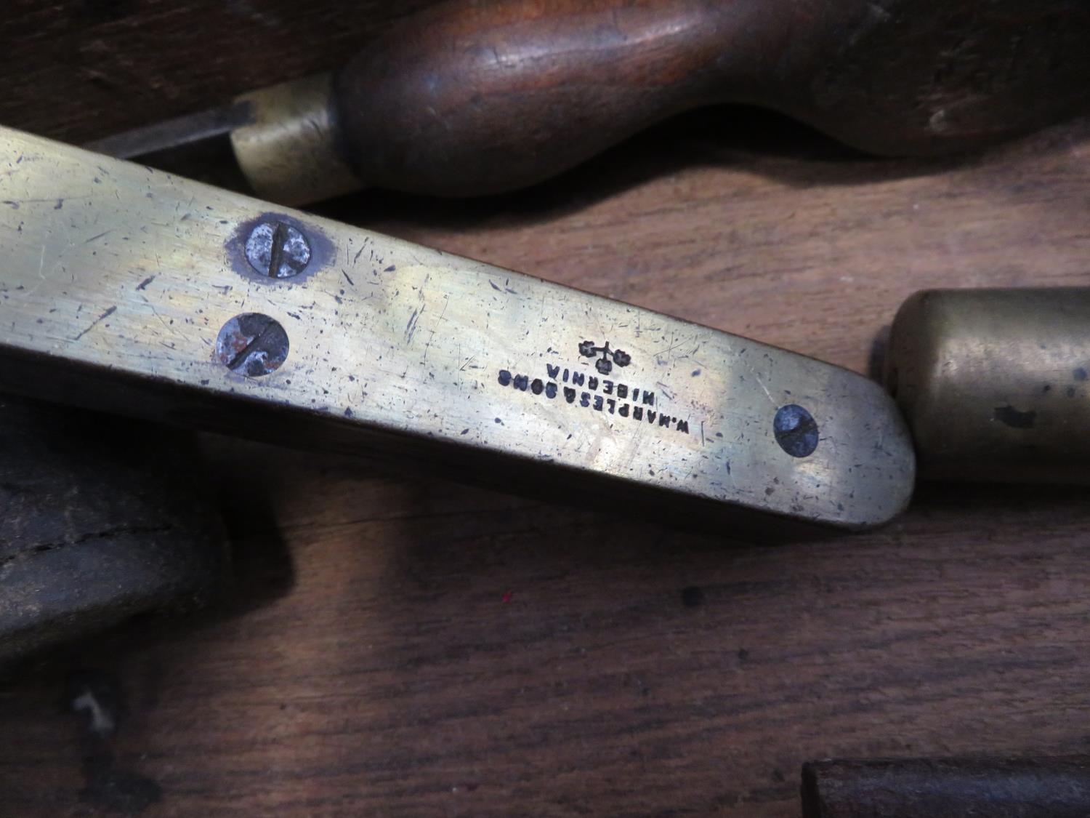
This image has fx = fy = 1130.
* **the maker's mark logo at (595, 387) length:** 2 cm
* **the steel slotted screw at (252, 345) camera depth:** 11 cm
